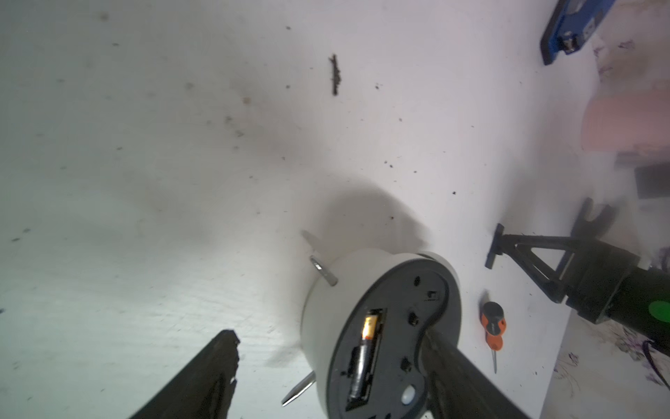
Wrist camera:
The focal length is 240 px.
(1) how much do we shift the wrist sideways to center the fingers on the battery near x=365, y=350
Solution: The side offset from the fingertips to the battery near x=365, y=350 works out to 20 mm right.
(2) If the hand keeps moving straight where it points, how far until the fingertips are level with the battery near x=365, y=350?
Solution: The approach-axis offset between the TCP and the battery near x=365, y=350 is 24 mm.
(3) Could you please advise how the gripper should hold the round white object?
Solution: Gently, by its outer rim.
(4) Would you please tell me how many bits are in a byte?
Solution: Eight bits.
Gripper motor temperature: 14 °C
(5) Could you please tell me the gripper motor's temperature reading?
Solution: 14 °C
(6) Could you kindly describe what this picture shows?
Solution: A close view of a pale, speckled surface shows a round white object with metal legs and a dark back between the dark gripper tips, with a few other items to the right.
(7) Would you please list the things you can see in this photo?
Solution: There is a round white clock-like object with a battery in its back, a small screwdriver, a black device with a bracket, and part of a blue object on a pale surface.
